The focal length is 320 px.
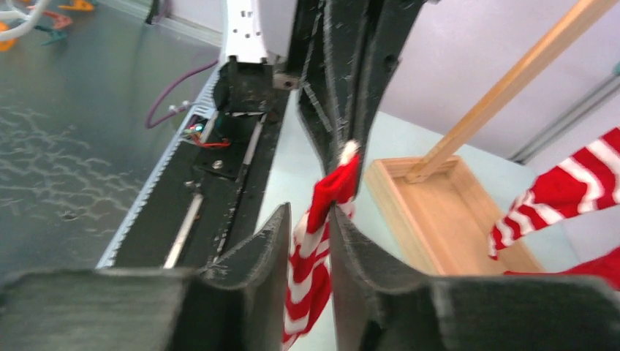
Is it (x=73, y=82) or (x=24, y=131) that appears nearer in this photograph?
(x=24, y=131)

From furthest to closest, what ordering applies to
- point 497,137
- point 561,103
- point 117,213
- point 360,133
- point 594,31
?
point 497,137 → point 561,103 → point 594,31 → point 117,213 → point 360,133

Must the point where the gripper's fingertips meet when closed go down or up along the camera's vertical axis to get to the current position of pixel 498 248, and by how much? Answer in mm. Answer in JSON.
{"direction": "down", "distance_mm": 76}

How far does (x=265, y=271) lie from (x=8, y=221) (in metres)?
0.44

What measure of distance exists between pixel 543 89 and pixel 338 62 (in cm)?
82.3

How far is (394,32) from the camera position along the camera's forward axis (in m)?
0.17

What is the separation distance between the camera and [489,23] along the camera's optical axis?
0.67m

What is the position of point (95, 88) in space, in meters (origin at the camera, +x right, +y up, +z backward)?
(-0.362, 0.144, -0.519)

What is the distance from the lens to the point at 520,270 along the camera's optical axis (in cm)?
57.2

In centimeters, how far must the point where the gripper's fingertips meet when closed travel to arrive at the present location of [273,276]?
7.9

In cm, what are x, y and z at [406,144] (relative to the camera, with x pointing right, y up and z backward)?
(21.9, 7.3, -73.3)

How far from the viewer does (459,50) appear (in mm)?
715

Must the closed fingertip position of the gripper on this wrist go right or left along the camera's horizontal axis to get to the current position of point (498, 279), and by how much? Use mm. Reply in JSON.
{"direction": "right", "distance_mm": 21}

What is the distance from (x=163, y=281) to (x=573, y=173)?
43.3cm

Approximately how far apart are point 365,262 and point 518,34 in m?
0.80

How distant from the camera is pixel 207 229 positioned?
0.44 m

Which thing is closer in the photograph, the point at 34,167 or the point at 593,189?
the point at 593,189

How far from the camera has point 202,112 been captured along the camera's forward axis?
571mm

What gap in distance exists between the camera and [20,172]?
0.40 meters

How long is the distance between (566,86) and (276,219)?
3.021ft

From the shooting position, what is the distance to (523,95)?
78.3cm

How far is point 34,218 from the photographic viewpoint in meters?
0.37

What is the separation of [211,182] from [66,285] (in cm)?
47.3

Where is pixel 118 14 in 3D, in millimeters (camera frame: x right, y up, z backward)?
(-412, 340, -660)

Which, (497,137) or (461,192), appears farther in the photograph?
(497,137)

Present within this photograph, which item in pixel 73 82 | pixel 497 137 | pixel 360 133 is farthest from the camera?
pixel 497 137

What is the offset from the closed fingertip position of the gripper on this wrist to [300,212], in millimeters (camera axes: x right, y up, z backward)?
(-18, -43, -366)
